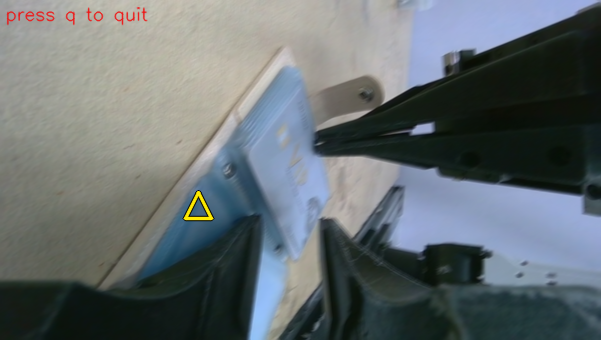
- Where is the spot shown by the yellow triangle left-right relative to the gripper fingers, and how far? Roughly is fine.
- Left: 3 cm
